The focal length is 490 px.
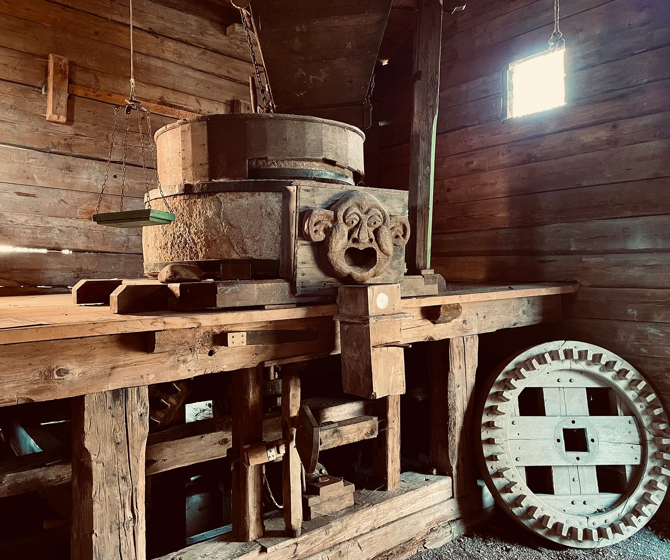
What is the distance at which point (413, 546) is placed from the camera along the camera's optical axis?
10.0ft

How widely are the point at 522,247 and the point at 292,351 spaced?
2.74 m

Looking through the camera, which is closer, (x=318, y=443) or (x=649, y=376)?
(x=318, y=443)

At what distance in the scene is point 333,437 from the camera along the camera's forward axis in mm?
2750

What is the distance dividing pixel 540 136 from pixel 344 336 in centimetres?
289

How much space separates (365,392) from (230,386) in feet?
5.43

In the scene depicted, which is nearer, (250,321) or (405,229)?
(250,321)

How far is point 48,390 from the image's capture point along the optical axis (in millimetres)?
1686

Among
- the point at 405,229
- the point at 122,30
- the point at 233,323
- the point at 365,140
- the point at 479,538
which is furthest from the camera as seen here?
the point at 365,140

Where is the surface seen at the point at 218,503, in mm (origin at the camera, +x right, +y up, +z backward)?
(-1027, -1967, -4293)

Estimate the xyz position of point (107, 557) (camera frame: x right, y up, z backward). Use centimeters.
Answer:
(-87, -107, -188)

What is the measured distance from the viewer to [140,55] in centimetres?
414

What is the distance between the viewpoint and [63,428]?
4039 millimetres

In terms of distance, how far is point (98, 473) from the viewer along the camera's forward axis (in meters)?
1.85

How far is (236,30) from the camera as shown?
4703 mm

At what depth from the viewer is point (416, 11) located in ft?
10.9

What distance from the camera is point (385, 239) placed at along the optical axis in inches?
102

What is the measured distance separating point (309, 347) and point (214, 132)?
1.30 meters

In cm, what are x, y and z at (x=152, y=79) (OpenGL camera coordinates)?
(-157, 172, -420)

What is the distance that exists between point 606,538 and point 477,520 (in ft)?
2.59

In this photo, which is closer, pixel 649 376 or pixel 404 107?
pixel 649 376

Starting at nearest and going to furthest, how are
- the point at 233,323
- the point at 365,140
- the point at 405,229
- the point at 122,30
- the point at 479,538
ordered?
1. the point at 233,323
2. the point at 405,229
3. the point at 479,538
4. the point at 122,30
5. the point at 365,140

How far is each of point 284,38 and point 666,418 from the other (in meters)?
3.64
